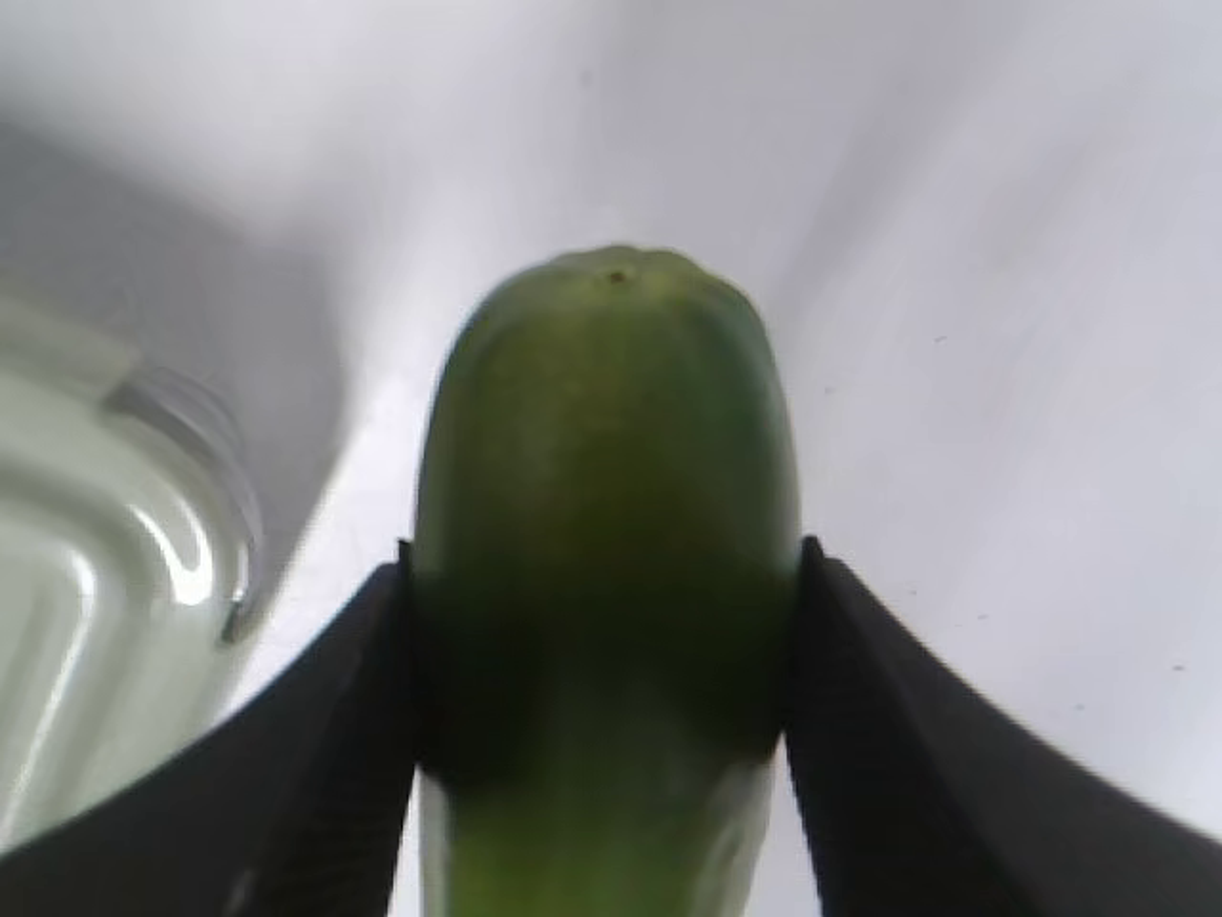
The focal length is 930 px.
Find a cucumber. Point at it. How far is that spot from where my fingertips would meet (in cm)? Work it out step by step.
Where the fingertips would meet: pixel (606, 620), depth ≈ 12.1 cm
Cucumber: pixel (608, 535), depth ≈ 8.4 cm
Forward = object depth − fingertip depth = 8.4 − 12.1 = -3.7 cm
Right of the fingertips ≈ 0.1 cm
Down from the fingertips ≈ -1.5 cm
Straight-line distance = √(forward² + right² + down²) = √((-3.7)² + 0.1² + (-1.5)²) = 4.0 cm
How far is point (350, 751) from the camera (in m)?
0.08
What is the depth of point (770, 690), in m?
0.10
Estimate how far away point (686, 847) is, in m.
0.10
